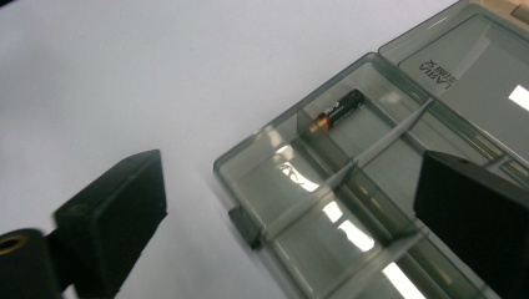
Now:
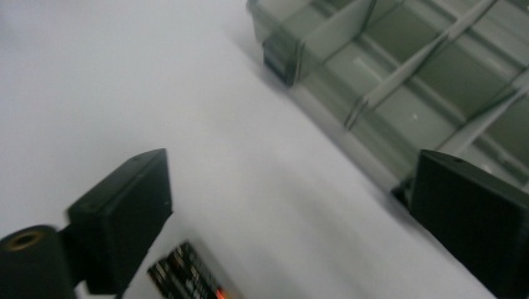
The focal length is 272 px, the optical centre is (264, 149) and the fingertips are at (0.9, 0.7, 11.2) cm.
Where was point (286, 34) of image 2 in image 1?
[247, 215]
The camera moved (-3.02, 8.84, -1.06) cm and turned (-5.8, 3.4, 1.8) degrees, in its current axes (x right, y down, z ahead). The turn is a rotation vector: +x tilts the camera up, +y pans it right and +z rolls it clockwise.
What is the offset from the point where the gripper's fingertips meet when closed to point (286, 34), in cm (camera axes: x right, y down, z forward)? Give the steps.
Match in image 1: (247, 215)
Lens distortion: small
Without the rotation = (247, 215) rotated by (5.8, -3.4, -1.8) degrees = (233, 187)
Disparity in y = 187 - 34 = 153 px
Pixels from centre = 187 - 149 = 38 px
Depth = (focal length * move down - pixels from centre * move ahead) / disparity = (272 * 8.84 - 38 * (-1.06)) / 153 = (2404.48 - (-40.28)) / 153 = 2444.76 / 153 = 16.0 cm
Right of the camera = (x - centre x) * depth / focal length = (286 - 264) * 16.0 / 272 = 1.3 cm
Down from the camera = (y - centre y) * depth / focal length = (34 - 149) * 16.0 / 272 = -6.8 cm
Offset = (right, down, depth) - fingertips = (1.3, -6.8, 16.0) - (0.9, 0.7, 11.2) = (0.4, -7.5, 4.8) cm
Between the fingers? no
